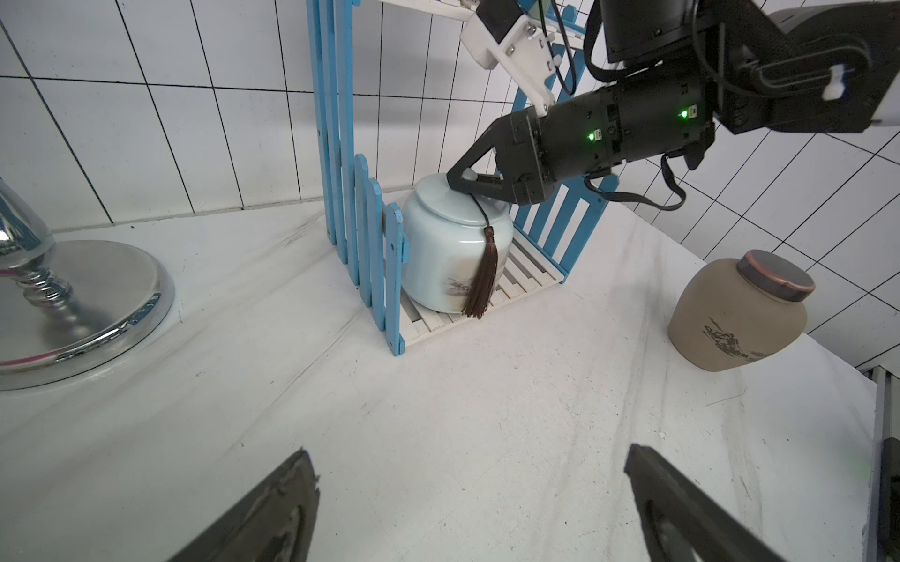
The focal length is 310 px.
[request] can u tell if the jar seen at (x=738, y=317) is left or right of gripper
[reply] right
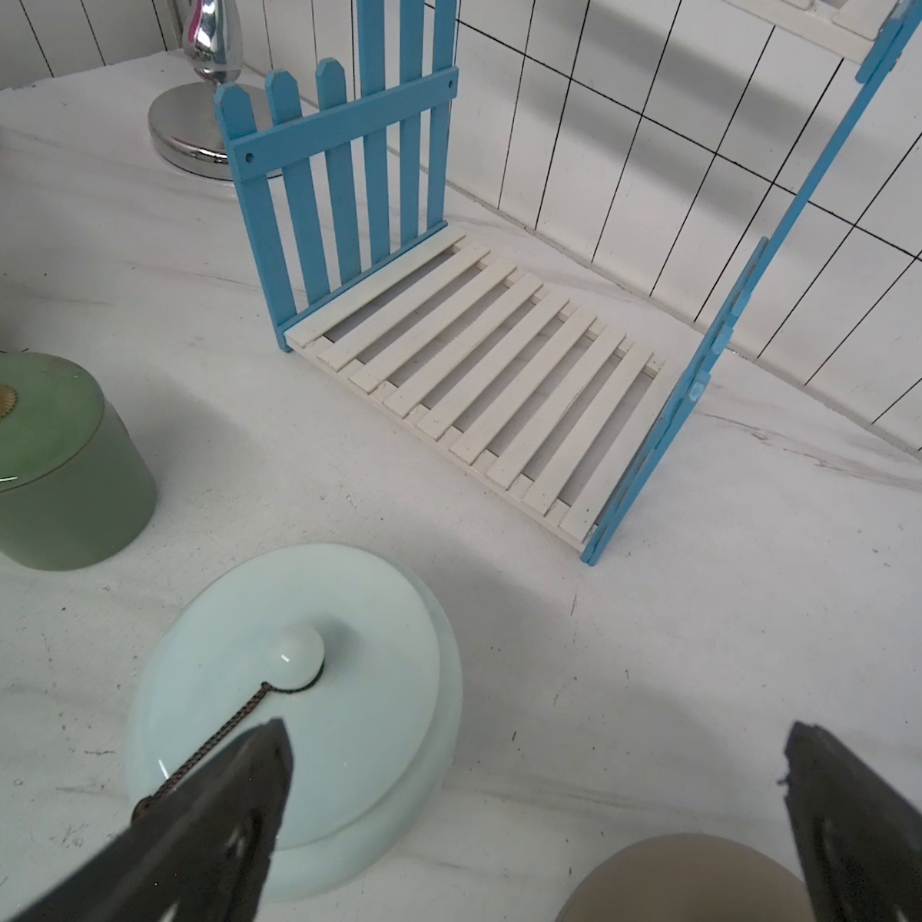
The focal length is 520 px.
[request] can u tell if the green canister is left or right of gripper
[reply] left
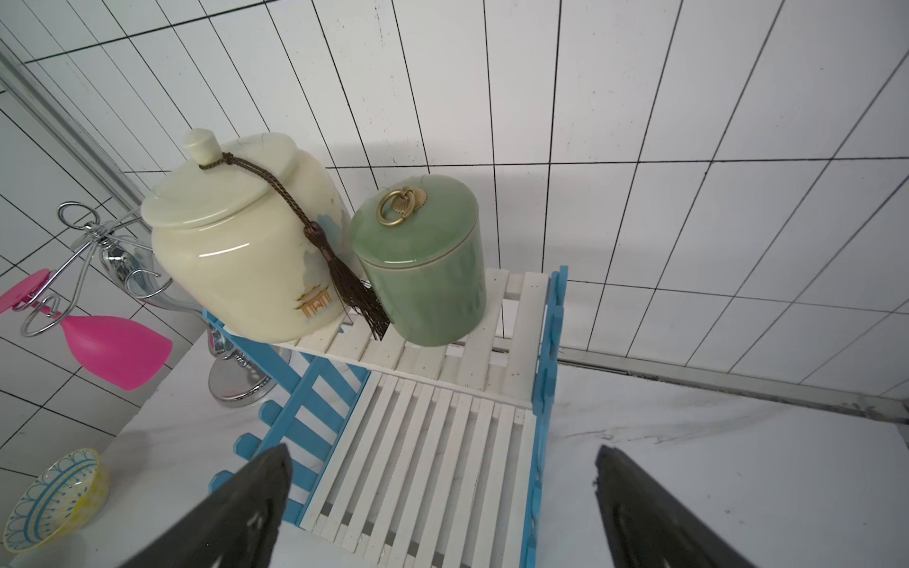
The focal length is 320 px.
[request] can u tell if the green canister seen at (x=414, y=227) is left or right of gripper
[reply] left
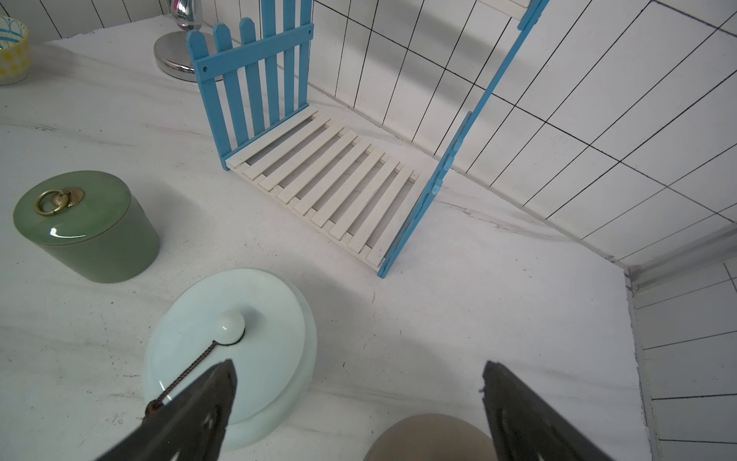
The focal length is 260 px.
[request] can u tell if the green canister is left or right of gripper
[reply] left
